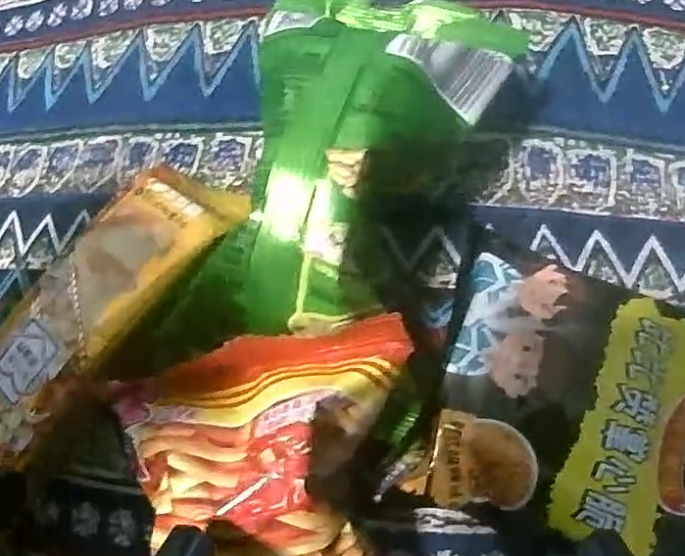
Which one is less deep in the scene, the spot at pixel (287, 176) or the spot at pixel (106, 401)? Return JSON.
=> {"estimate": "spot at pixel (287, 176)"}
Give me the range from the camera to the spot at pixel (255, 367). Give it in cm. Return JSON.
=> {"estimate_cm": 13.2}
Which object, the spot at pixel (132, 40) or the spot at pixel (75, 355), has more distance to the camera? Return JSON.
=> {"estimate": "spot at pixel (132, 40)"}
